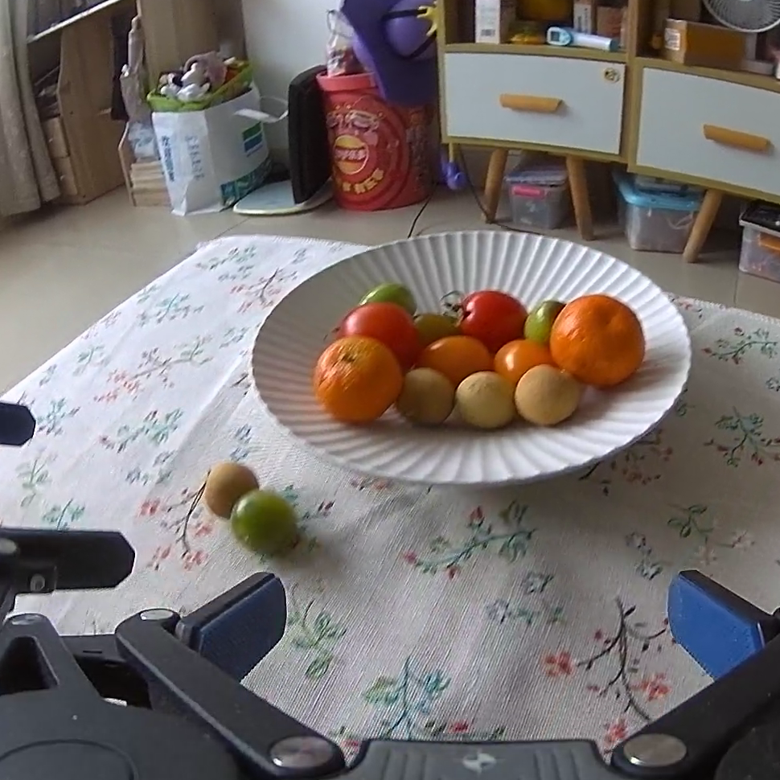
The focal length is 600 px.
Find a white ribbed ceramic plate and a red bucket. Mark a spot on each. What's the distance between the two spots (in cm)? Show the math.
White ribbed ceramic plate: at (528, 267), depth ≈ 33.6 cm
Red bucket: at (381, 143), depth ≈ 122.2 cm
Offset in the image plane ≈ 61.4 cm
Depth offset = 122.2 - 33.6 = 88.6 cm
Total distance = √(offset in the image plane² + depth offset²) = √(61.4² + 88.6²) = 107.8 cm
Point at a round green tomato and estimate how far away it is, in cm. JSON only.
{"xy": [542, 318], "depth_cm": 27.8}
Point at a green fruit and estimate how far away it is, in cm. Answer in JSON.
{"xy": [264, 524], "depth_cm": 22.2}
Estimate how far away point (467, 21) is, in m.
0.982
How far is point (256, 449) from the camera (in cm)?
27.8
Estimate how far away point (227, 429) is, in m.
0.290
